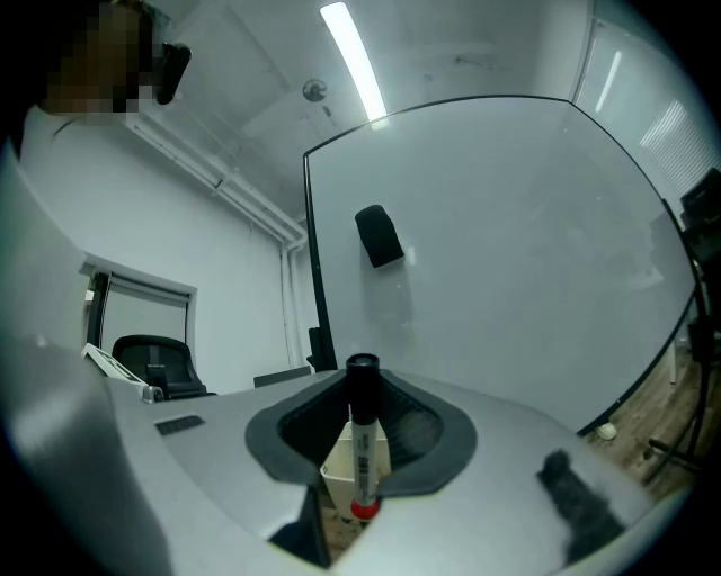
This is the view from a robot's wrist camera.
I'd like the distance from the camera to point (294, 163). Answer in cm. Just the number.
208.6
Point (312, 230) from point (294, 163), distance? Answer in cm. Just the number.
257.8
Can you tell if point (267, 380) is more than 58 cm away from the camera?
yes
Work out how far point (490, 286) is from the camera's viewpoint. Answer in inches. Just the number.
8.6
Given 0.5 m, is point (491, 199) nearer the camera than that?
yes
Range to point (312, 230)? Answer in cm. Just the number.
36.1
